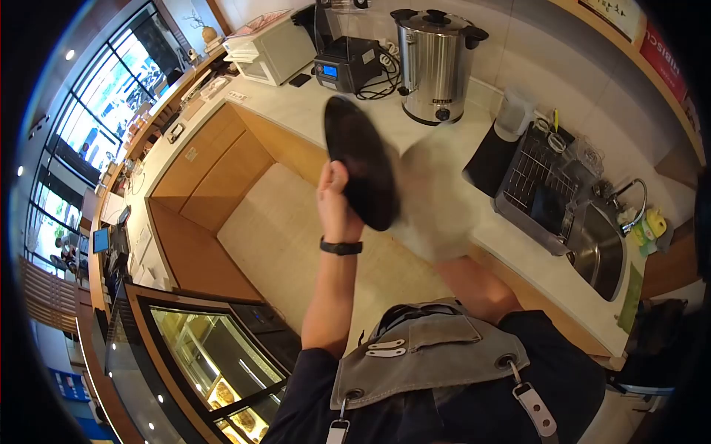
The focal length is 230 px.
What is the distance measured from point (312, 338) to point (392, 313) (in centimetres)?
22.9

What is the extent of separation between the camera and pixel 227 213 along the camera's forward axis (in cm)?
183.4

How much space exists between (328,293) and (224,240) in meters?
1.89

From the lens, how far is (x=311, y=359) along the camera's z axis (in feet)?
1.15

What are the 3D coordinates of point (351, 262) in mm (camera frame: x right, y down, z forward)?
(-22, 64, 374)

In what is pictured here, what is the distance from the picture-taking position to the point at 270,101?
1.03 meters

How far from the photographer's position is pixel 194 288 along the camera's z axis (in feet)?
3.81

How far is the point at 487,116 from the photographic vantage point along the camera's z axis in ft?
2.61

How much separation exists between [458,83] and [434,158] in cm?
57.7

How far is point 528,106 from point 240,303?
1.72 metres

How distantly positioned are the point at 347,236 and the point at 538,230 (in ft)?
1.93

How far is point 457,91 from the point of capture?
0.68 meters

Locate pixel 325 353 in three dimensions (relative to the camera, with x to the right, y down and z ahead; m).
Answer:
(-0.070, 0.234, 0.359)

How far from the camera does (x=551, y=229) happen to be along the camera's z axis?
1.780 ft

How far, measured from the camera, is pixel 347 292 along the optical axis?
1.239 ft

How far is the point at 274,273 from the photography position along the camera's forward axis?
1632mm

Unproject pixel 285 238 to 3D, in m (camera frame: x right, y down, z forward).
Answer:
(-0.611, 0.115, 1.688)
